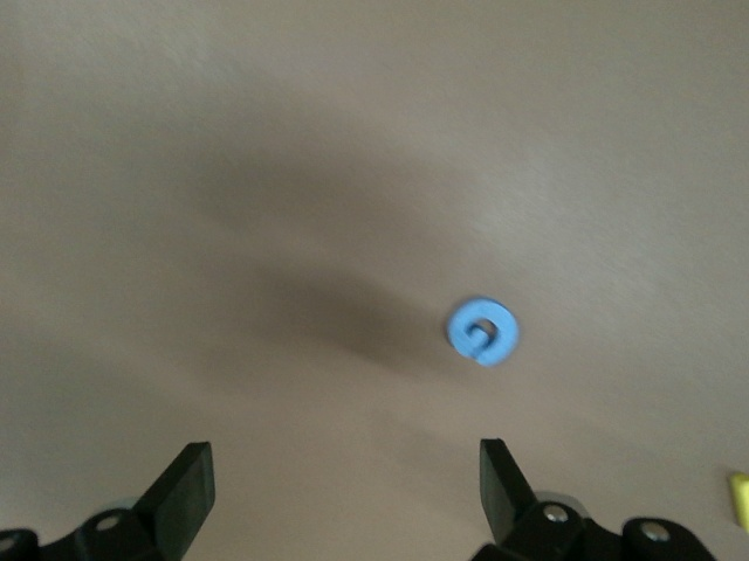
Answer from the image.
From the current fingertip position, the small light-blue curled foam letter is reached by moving 2.5 in to the right, 1.1 in up and 2.4 in forward.
